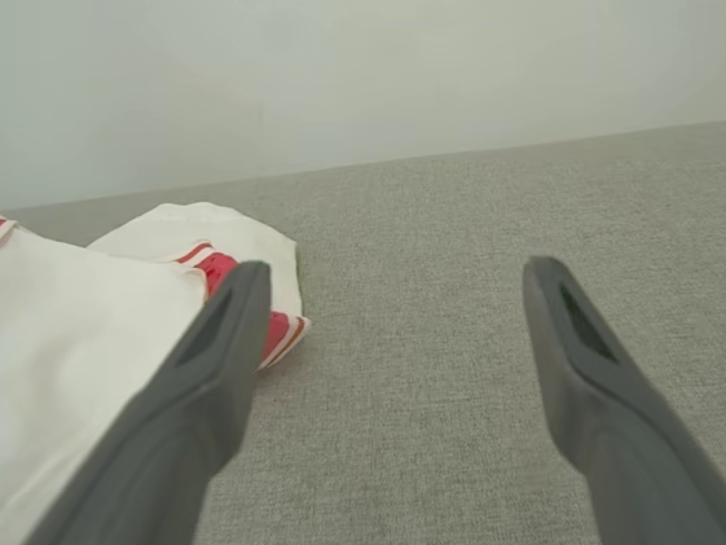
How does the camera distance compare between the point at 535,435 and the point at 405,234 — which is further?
the point at 405,234

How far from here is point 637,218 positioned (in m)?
0.324

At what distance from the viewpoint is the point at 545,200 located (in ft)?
1.171

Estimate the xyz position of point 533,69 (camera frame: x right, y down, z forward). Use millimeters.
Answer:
(159, -188, 563)

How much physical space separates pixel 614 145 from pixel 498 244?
0.162m

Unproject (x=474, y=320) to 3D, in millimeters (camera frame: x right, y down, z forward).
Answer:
(50, 21, 273)

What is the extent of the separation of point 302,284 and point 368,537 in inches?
5.71

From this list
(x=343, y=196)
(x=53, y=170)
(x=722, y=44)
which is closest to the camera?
(x=343, y=196)

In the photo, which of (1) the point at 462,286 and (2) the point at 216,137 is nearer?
(1) the point at 462,286

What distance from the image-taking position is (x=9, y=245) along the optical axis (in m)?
0.288

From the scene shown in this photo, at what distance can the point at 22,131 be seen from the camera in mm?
628

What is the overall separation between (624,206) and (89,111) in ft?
1.640

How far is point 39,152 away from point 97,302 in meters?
0.432

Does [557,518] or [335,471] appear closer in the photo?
[557,518]

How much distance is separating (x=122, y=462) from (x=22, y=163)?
0.658m

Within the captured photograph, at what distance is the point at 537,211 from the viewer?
0.346 meters

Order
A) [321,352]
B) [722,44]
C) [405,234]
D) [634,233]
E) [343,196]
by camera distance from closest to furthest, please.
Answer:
[321,352], [634,233], [405,234], [343,196], [722,44]

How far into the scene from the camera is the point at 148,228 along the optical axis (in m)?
0.327

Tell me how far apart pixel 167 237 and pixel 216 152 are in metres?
0.325

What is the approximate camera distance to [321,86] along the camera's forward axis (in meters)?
0.586

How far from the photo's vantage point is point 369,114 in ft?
1.956

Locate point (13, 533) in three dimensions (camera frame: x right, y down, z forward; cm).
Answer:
(-11.0, 8.3, 21.0)

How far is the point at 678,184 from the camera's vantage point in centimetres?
35.2
